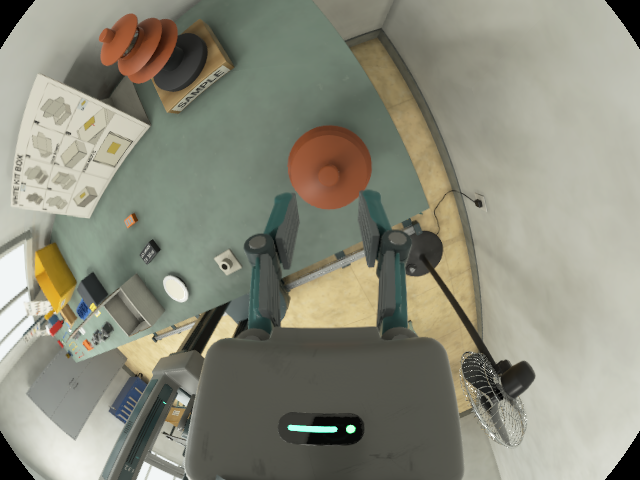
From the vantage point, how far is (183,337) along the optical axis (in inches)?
71.90

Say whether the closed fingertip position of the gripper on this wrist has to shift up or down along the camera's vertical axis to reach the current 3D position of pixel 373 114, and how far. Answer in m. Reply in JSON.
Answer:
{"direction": "up", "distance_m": 0.205}

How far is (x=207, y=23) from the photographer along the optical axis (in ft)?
0.86

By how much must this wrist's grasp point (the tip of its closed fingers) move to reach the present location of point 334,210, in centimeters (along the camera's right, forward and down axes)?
(2.2, 27.8, -4.2)

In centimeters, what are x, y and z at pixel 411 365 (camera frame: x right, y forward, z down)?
(2.3, 4.7, 3.1)

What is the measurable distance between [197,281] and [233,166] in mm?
304

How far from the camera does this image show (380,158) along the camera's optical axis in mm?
371

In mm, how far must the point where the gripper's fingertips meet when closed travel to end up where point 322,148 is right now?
110

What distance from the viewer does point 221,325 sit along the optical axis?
1687 millimetres

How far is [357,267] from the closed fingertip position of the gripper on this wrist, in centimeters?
129.2

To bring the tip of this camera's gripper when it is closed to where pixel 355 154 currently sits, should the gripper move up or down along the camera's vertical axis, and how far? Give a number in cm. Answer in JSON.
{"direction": "up", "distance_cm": 7.5}

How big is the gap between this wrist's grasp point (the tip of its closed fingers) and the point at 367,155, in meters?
0.19

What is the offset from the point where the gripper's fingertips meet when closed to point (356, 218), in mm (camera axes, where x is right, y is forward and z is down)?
(64, 282, -28)

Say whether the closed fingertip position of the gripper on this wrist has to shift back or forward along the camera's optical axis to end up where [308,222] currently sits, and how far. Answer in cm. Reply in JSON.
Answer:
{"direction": "forward", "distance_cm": 29.0}

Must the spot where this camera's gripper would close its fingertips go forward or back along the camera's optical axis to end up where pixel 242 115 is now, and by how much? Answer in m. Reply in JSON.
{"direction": "forward", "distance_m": 0.214}

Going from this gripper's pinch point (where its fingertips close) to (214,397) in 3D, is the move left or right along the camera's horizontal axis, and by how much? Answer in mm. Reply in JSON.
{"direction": "left", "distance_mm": 31}

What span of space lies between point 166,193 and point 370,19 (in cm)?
107.2

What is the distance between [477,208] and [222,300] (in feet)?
3.91

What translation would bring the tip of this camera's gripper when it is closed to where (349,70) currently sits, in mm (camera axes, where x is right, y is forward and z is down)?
(46, 174, -282)

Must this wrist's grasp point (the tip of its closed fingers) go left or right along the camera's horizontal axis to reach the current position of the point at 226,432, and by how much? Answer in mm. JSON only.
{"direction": "left", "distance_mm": 27}
